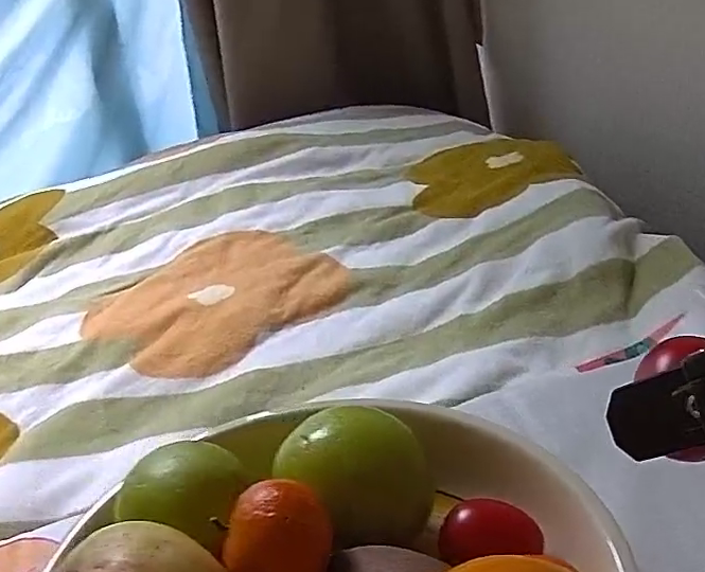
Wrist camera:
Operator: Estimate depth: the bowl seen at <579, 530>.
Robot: Approx. 24.2 cm.
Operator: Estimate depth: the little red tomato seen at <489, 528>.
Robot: Approx. 24.3 cm.
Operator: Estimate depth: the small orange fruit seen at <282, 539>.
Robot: Approx. 21.9 cm.
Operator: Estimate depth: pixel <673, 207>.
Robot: Approx. 104.7 cm.
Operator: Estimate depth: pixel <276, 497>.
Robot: Approx. 22.7 cm.
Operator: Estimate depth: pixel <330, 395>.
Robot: Approx. 67.0 cm.
